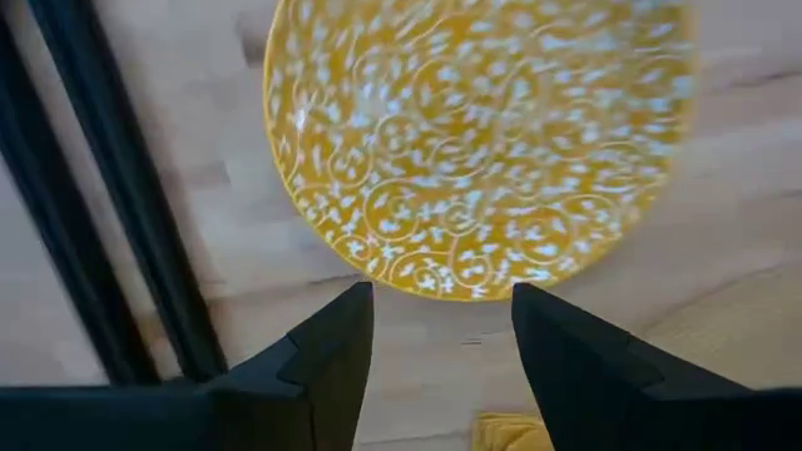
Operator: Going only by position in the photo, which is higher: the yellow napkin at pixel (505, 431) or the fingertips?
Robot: The fingertips.
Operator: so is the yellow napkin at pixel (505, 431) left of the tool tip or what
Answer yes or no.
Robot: No
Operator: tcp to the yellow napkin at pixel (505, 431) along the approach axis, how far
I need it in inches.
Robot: Roughly 4.7 in.
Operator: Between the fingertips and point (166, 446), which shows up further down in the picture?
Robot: Point (166, 446).
